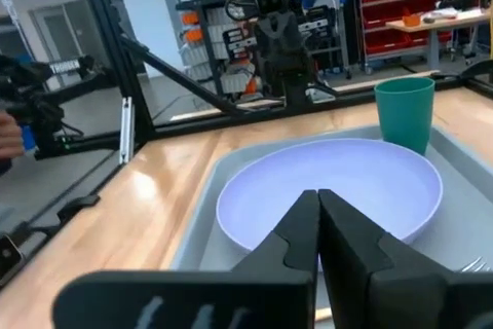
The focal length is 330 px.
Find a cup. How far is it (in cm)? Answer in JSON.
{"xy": [403, 94], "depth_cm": 44.2}
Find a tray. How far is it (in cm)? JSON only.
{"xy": [492, 224], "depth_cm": 32.8}
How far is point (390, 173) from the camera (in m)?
0.43
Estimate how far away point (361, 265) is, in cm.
6.1
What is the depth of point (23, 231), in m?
0.42
